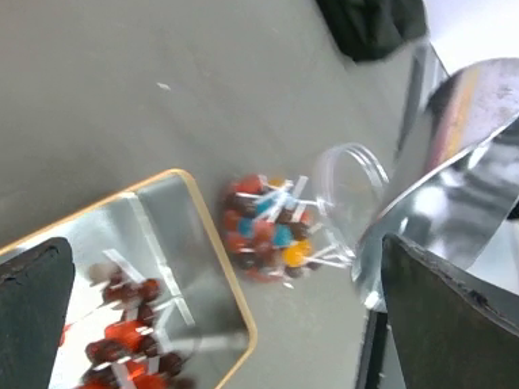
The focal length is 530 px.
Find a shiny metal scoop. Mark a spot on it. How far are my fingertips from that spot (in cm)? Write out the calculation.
Where the fingertips would meet: at (224, 249), depth ≈ 14.9 cm
Shiny metal scoop: at (460, 187), depth ≈ 17.2 cm
Forward = object depth − fingertip depth = 17.2 − 14.9 = 2.3 cm
Right of the fingertips ≈ 7.7 cm
Down from the fingertips ≈ -1.7 cm
Total distance = √(forward² + right² + down²) = √(2.3² + 7.7² + (-1.7)²) = 8.2 cm
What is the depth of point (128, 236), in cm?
32.2
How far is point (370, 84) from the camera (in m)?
0.66
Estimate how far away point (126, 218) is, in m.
0.33
